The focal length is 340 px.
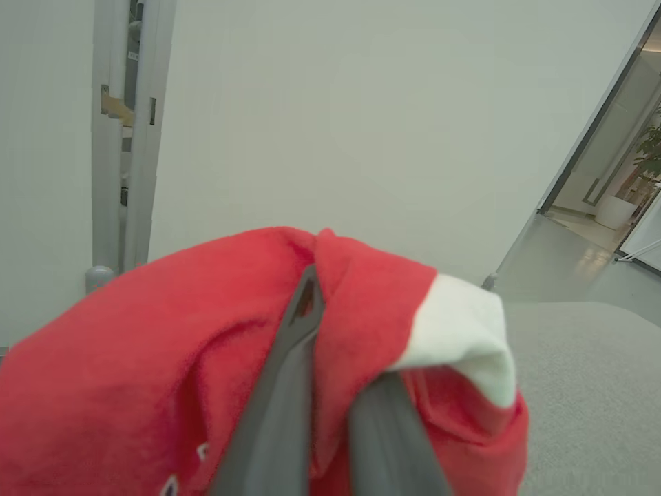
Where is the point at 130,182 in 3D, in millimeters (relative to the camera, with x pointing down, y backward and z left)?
(-90, -453, 276)

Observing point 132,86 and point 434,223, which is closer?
point 132,86

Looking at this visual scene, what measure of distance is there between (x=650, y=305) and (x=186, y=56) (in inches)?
106.76

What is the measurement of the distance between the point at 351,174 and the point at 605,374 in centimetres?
44.2

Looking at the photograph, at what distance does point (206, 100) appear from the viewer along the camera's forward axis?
0.439 meters

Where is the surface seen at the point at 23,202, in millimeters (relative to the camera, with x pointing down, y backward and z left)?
(-58, -404, 392)

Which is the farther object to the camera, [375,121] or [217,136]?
[375,121]

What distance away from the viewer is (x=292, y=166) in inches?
21.26

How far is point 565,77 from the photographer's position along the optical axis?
0.685 metres

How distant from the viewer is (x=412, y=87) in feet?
1.823

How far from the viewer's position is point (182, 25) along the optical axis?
0.386m

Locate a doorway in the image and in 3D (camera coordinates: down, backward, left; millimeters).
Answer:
[634,151], at (-1005, -3522, -3180)

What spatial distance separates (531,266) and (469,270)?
1.372m

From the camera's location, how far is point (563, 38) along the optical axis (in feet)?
2.056

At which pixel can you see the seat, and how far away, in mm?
(620, 386), 373 mm

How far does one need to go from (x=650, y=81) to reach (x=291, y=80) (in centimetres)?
441.9

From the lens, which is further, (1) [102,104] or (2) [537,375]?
(1) [102,104]

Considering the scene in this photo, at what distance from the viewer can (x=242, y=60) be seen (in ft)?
1.419

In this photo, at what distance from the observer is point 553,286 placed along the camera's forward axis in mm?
1866

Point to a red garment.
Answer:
[152, 359]
